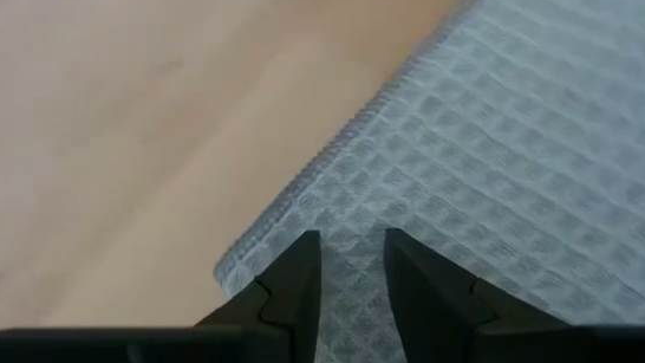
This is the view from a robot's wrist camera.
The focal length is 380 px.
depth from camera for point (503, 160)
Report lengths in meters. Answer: 0.107
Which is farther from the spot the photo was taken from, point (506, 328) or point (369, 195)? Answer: point (369, 195)
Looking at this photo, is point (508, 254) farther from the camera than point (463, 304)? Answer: yep
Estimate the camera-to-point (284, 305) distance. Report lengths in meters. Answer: 0.064
